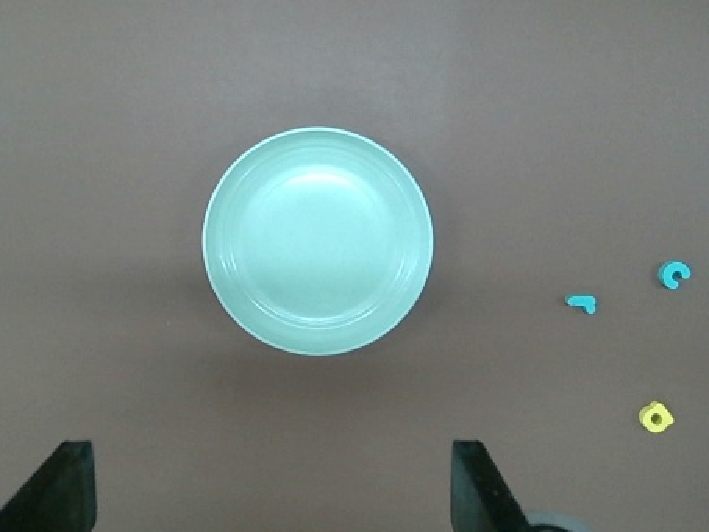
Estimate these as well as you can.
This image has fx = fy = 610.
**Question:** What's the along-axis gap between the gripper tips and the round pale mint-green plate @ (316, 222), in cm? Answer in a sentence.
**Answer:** The axial distance from the jaws to the round pale mint-green plate @ (316, 222) is 37.9cm.

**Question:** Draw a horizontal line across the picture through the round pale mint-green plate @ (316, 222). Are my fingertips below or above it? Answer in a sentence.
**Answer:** The fingertips appear below the round pale mint-green plate @ (316, 222) in the picture.

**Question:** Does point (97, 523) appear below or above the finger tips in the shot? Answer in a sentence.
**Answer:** In the shot, point (97, 523) is below the finger tips.

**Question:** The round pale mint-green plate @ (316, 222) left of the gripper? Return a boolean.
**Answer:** False

